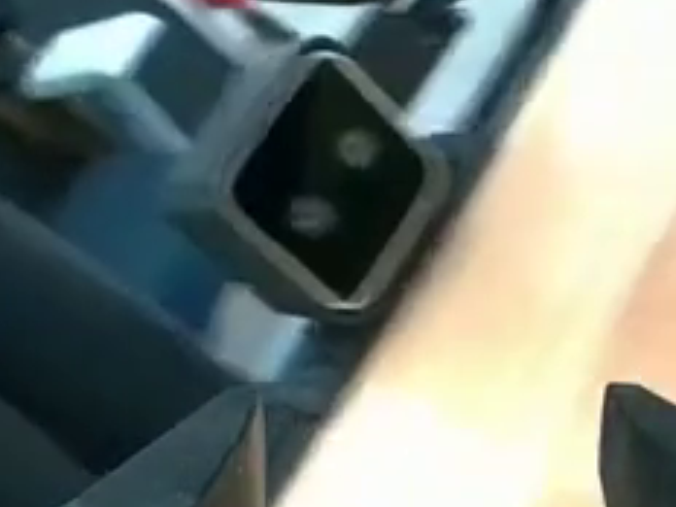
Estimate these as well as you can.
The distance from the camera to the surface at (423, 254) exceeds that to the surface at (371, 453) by 28mm.
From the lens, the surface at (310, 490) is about 186mm away.
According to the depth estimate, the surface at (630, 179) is 181mm from the camera.
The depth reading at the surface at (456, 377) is 179mm.
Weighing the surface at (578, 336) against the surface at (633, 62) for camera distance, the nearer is the surface at (578, 336).
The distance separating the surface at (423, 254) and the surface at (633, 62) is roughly 61mm.
